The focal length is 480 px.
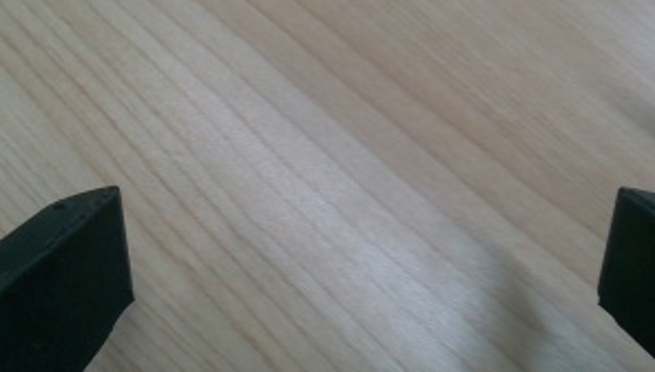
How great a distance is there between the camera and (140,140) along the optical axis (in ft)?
0.406

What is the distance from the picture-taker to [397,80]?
13.5 cm

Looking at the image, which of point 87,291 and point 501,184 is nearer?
point 87,291

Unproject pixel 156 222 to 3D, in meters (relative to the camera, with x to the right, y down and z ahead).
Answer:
(-0.041, 0.009, 0.116)

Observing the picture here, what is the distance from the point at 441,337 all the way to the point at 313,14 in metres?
0.096

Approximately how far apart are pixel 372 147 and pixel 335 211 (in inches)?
0.81

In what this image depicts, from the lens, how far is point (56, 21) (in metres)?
0.137

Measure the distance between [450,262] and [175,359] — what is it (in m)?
0.066

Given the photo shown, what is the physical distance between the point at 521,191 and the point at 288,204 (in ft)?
0.195

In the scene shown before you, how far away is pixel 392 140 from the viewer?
12.8 cm

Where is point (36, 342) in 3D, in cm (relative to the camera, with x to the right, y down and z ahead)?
(-3.7, 2.0, 6.2)

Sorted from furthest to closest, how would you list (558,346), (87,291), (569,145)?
(569,145), (558,346), (87,291)

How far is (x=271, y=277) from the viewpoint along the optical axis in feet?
0.368

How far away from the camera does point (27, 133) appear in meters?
0.123

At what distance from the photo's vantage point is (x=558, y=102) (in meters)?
0.135

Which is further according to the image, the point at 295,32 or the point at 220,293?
the point at 295,32

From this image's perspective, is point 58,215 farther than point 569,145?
No

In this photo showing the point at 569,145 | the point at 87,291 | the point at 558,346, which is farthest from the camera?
the point at 569,145

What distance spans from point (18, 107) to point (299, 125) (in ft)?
0.246

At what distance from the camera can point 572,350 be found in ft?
0.360

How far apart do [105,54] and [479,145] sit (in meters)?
0.106

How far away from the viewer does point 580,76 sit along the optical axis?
13.9cm

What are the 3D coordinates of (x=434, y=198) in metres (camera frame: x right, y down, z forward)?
(0.027, 0.003, 0.122)
